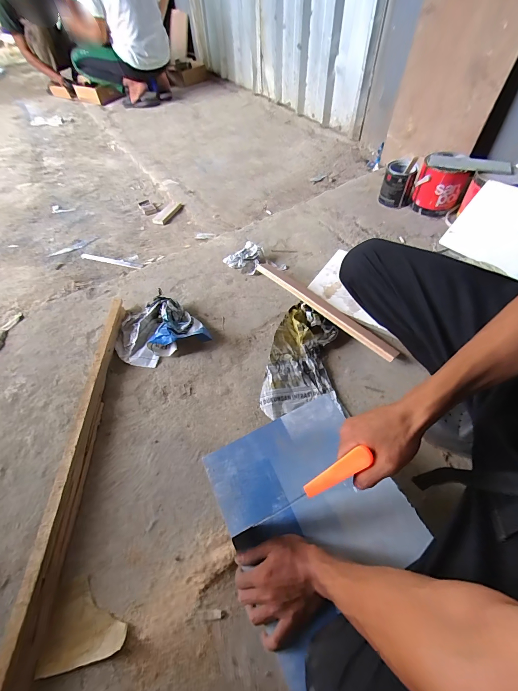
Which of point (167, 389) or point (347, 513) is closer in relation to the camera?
point (347, 513)

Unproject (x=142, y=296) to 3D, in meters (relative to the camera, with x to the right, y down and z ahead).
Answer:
(-0.361, -0.151, 0.910)

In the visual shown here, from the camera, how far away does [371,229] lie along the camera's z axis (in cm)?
110.2

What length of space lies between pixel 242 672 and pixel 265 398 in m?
0.442

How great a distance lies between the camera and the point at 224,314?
33.83 inches

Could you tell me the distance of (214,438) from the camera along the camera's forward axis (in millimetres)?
643

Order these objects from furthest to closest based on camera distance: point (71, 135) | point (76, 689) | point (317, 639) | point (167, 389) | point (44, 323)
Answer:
point (71, 135) > point (44, 323) > point (167, 389) > point (76, 689) > point (317, 639)

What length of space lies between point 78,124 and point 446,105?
1.956 metres

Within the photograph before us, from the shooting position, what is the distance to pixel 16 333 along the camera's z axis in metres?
0.847

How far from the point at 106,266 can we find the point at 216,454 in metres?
0.873

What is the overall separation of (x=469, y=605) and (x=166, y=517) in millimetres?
504

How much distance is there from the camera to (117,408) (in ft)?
2.304

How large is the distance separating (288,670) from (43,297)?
1.124 meters

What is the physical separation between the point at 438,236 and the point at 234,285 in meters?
0.739

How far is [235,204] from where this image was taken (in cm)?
127.6

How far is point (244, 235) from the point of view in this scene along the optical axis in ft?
3.540

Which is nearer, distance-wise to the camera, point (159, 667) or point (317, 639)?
point (317, 639)

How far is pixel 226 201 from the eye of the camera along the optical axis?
4.203 ft

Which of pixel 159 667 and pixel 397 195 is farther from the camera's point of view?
pixel 397 195

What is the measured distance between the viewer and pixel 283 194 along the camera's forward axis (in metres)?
1.322

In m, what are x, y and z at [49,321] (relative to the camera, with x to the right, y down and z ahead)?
(-0.620, -0.070, 0.868)

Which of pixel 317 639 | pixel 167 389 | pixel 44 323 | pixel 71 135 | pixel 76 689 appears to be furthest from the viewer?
pixel 71 135

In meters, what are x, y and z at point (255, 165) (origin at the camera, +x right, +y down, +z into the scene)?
(-0.020, -0.953, 1.556)
